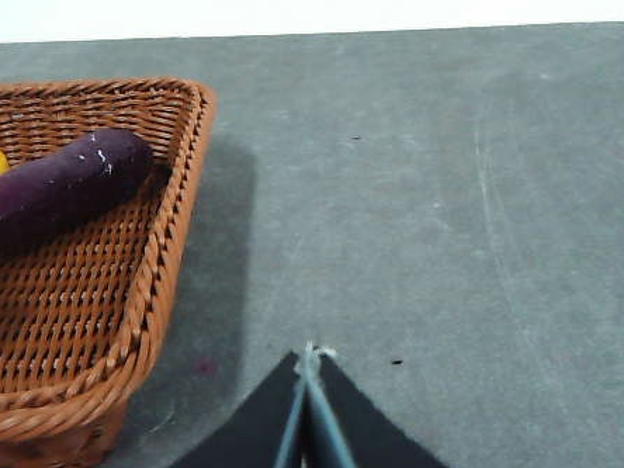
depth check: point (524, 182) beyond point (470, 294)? yes
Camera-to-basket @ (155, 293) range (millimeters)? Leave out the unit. 240
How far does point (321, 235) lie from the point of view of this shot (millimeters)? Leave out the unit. 381
